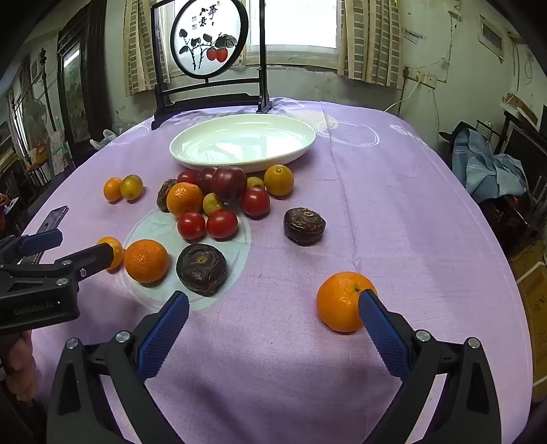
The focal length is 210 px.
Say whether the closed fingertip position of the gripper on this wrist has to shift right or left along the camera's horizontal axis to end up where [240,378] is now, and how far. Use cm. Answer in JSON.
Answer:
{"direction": "left", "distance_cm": 2.5}

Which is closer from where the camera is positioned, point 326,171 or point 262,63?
point 326,171

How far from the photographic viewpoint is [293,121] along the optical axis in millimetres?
390

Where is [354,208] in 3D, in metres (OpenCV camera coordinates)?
(0.097, -0.030, 0.242)

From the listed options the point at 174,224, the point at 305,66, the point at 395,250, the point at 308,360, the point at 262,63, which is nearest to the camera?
the point at 308,360

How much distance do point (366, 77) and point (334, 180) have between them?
2.743 ft

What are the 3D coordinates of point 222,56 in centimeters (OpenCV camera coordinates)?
(-13.9, -46.9, 40.1)

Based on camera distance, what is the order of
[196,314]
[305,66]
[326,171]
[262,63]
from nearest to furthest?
[196,314]
[326,171]
[262,63]
[305,66]

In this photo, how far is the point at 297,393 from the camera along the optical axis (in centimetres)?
11.2

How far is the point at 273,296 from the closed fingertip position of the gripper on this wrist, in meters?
0.041

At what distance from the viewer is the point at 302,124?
0.373 m

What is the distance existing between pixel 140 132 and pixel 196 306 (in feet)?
1.980

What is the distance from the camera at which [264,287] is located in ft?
0.569

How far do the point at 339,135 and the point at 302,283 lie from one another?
35.1cm

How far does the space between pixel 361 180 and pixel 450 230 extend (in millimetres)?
150

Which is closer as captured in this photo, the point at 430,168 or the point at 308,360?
the point at 308,360

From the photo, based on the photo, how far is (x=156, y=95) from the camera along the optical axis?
0.486m

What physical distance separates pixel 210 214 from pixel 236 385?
175 millimetres

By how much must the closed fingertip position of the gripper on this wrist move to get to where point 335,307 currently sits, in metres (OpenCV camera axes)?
(0.039, 0.013, 0.001)

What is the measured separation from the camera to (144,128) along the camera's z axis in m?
0.519

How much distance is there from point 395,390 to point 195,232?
0.226 metres

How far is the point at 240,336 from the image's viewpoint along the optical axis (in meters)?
0.143

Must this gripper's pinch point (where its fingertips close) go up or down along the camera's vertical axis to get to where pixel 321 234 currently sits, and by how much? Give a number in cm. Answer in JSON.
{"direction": "up", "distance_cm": 3.5}

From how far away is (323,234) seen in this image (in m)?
0.215

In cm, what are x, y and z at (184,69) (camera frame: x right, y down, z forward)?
(-28.2, -51.3, 46.6)

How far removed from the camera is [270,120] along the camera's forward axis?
412 mm

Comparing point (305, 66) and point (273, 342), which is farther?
point (305, 66)
